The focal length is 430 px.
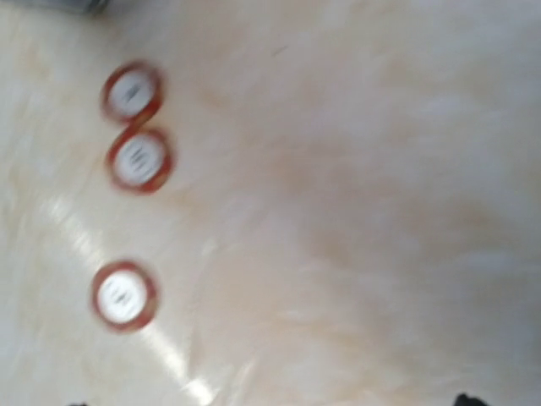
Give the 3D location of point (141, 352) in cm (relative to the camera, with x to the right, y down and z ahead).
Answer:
(-6.6, 7.9, 21.8)

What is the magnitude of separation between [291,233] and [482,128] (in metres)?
0.113

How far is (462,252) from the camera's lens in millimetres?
201

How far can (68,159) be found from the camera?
0.788 ft

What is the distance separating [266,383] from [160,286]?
7.4 cm

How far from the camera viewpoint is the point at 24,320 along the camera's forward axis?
0.231m

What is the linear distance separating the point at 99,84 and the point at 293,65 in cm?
11.6

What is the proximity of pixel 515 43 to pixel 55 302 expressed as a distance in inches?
11.71

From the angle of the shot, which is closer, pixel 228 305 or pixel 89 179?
pixel 228 305

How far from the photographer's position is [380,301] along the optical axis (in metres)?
0.204

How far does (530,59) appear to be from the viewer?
20.9 centimetres

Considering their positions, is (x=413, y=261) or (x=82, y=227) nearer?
(x=413, y=261)

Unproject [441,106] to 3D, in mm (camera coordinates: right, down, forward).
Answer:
(91, -50, 213)

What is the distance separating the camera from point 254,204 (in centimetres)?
22.0

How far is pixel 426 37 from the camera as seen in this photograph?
0.720 ft

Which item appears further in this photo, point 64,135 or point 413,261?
point 64,135

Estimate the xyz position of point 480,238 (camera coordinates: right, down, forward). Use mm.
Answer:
(107, 17, 201)

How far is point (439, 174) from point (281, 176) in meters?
0.081

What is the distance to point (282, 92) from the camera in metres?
0.227

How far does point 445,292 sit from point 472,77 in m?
0.114

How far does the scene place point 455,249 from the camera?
20.2 cm
